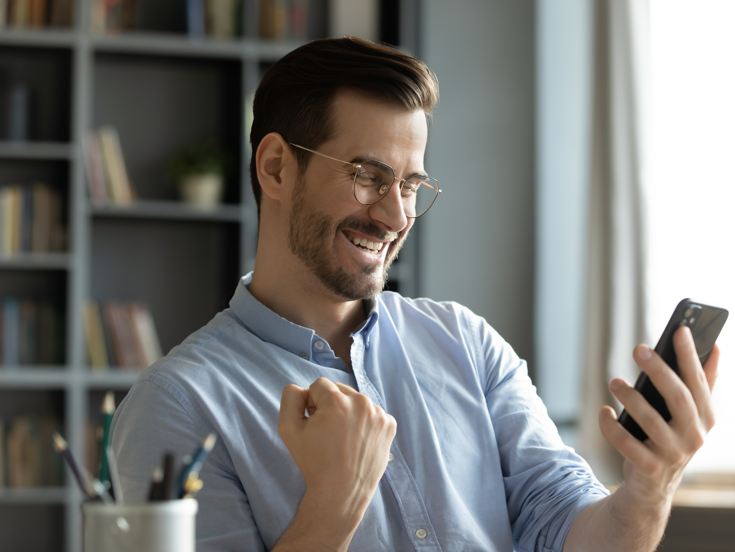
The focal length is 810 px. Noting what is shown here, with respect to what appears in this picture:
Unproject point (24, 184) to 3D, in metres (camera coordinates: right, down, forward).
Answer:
(-1.46, -0.39, 3.46)

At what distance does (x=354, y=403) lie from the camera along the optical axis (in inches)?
39.9

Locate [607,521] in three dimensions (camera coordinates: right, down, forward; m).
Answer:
(0.33, 0.34, 1.10)

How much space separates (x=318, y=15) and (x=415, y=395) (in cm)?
286

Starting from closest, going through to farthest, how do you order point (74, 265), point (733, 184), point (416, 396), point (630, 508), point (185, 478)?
1. point (185, 478)
2. point (630, 508)
3. point (416, 396)
4. point (733, 184)
5. point (74, 265)

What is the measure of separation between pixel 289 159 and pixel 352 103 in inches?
6.2

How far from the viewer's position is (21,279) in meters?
3.47

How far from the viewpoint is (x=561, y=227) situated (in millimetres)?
3361

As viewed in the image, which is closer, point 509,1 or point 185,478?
point 185,478

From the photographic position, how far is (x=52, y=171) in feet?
11.4

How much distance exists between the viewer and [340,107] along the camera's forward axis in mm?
1345

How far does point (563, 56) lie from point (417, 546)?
2.66 m

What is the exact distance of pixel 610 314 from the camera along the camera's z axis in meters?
2.82

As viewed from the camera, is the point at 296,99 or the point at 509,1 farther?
the point at 509,1

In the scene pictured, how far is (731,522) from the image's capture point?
2053mm

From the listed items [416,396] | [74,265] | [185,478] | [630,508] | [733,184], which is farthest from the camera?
[74,265]

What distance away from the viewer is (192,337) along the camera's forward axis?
1313mm

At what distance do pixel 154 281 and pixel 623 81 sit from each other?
7.01 feet

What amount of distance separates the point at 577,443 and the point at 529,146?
49.2 inches

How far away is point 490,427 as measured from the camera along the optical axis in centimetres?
134

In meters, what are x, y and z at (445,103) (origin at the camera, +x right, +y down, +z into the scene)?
(0.32, -0.71, 3.34)

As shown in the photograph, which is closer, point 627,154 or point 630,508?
point 630,508

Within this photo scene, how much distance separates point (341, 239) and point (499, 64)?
7.58 feet
